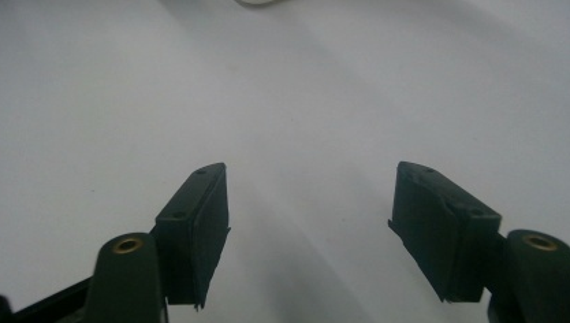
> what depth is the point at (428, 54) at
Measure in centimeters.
22.3 cm
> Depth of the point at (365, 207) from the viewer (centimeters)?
15.1 cm
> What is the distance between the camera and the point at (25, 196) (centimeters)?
15.0 cm
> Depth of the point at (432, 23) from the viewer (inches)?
9.6 in
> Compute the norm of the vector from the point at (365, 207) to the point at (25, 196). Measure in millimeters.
174 mm
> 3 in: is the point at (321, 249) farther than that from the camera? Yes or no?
yes
